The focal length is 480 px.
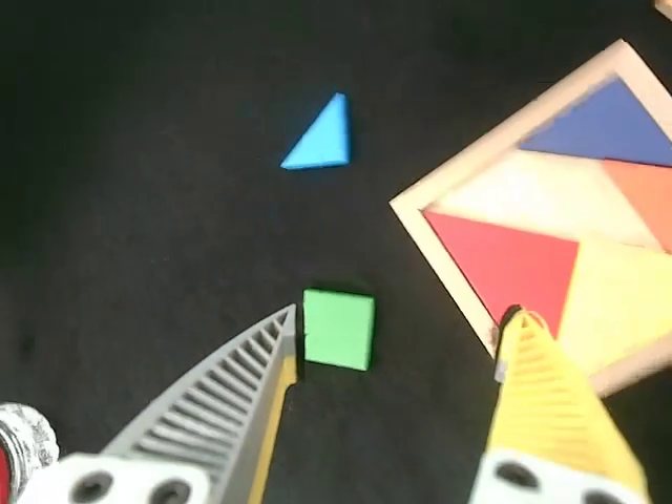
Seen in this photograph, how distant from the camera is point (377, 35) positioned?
0.781ft

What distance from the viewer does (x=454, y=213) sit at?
0.227 metres

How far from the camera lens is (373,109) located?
0.786 ft

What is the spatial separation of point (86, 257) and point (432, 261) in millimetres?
205

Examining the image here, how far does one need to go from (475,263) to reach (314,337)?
86 millimetres

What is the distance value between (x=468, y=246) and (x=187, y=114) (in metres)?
0.169

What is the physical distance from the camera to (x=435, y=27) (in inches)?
9.07

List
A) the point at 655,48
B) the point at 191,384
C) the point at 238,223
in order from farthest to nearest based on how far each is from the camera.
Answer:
the point at 238,223 > the point at 655,48 > the point at 191,384

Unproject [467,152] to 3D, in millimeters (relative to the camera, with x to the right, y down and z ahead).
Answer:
(67, -44, 224)

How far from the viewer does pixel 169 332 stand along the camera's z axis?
275 millimetres

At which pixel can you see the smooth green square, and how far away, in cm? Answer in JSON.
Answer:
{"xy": [338, 331], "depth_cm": 23.7}

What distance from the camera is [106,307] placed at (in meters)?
0.287

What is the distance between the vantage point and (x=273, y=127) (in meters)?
0.255

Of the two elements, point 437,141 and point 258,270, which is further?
point 258,270

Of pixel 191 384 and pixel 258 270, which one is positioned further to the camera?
pixel 258 270

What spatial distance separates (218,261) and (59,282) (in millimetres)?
110

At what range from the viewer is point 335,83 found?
245 mm

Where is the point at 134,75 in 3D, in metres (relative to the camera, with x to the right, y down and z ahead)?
(-0.110, -0.099, 0.279)
